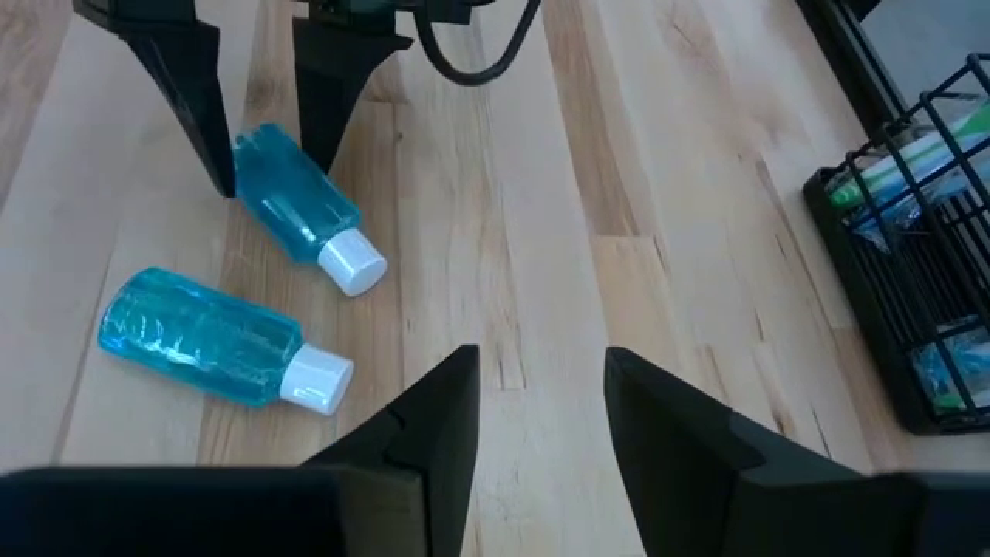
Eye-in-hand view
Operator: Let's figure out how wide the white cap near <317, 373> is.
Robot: 2 cm
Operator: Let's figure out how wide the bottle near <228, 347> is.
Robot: 4 cm
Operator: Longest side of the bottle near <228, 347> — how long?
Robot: 9 cm
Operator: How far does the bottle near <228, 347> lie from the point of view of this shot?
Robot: 19 cm
